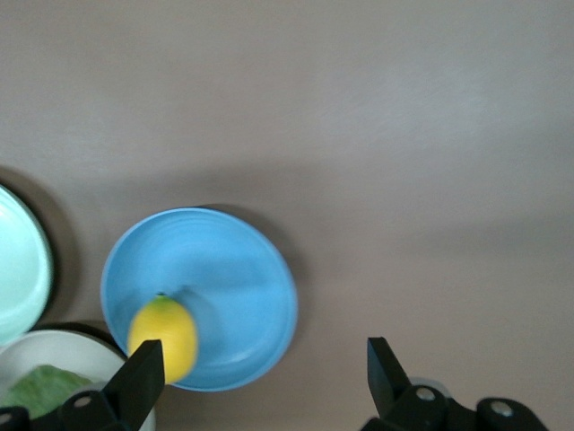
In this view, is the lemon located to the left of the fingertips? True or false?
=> true
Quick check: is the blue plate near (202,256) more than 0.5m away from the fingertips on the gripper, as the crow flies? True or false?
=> false
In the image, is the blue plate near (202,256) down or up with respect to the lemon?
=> up
